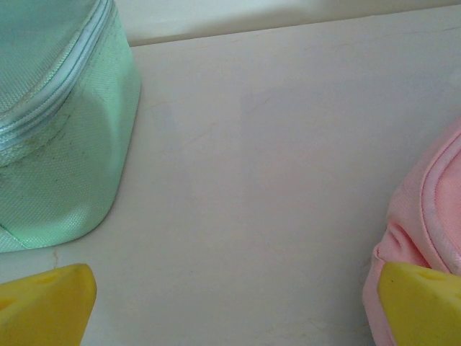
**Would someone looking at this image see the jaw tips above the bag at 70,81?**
No

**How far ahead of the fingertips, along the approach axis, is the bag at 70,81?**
3.8 inches

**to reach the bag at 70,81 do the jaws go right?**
No

